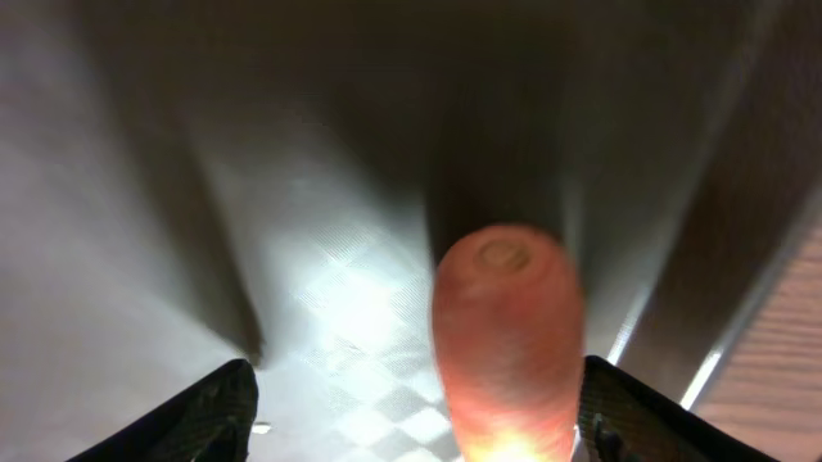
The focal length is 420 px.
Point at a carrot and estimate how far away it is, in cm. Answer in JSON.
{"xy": [506, 316], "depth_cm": 7.3}
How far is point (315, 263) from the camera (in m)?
0.09
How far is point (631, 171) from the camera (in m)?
0.09
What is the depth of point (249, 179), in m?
0.08
